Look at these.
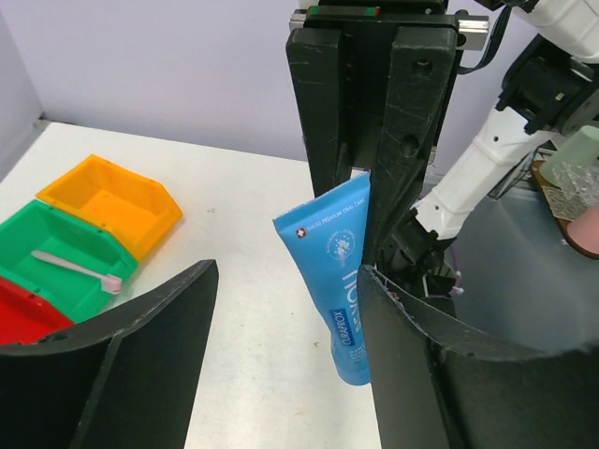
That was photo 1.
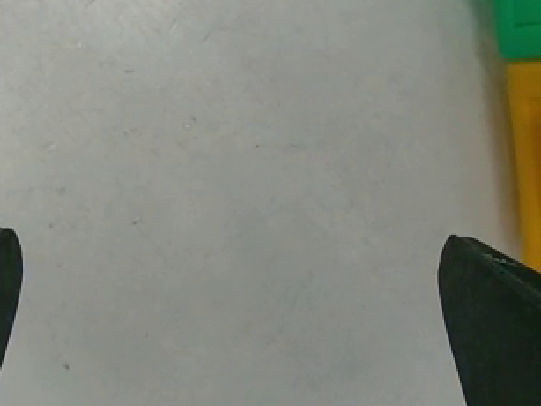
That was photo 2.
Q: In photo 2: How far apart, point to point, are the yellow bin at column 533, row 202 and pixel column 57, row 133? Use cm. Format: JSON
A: {"answer_cm": 22.7}
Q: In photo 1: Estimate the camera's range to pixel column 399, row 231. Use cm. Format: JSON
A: {"answer_cm": 59.1}
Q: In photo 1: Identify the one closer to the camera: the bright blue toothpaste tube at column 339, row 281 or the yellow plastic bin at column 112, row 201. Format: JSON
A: {"answer": "bright blue toothpaste tube"}
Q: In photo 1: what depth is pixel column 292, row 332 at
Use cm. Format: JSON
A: {"answer_cm": 57.0}
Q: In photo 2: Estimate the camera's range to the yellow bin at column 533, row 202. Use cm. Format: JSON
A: {"answer_cm": 33.7}
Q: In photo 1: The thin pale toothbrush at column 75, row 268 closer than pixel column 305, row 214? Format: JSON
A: {"answer": false}
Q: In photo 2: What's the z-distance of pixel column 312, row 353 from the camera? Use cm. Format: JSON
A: {"answer_cm": 36.9}
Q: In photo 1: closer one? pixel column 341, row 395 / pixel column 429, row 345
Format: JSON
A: {"answer": "pixel column 429, row 345"}
